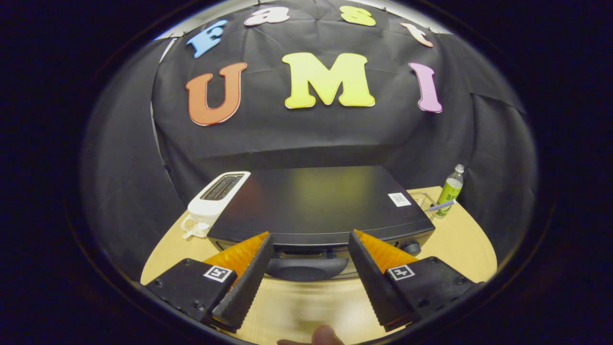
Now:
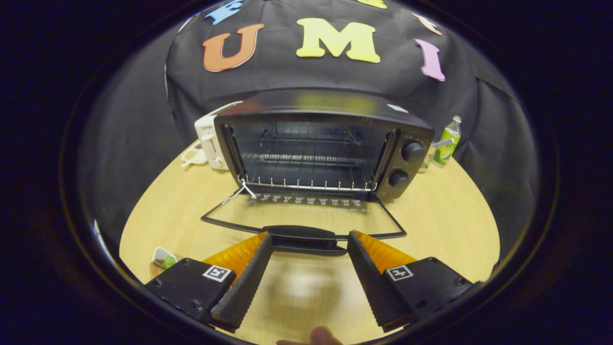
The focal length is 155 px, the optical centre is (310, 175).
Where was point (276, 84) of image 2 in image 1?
[267, 145]
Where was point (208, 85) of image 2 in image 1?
[197, 141]
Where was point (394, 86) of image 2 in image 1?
[392, 132]
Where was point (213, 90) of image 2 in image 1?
[203, 149]
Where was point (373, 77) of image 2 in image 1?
[369, 125]
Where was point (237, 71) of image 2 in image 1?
[225, 126]
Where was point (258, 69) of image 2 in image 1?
[246, 125]
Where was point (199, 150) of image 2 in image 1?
[198, 220]
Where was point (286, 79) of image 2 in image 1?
[277, 138]
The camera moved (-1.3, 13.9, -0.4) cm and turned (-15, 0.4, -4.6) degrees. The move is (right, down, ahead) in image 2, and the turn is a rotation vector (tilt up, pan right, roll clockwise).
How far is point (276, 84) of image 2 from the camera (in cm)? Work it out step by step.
Match in image 1: (267, 145)
Lens distortion: too large to triangulate
Depth by eye ≈ 52.1 cm
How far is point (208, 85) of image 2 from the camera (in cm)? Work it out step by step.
Match in image 1: (197, 141)
Lens distortion: too large to triangulate
Depth by eye ≈ 47.5 cm
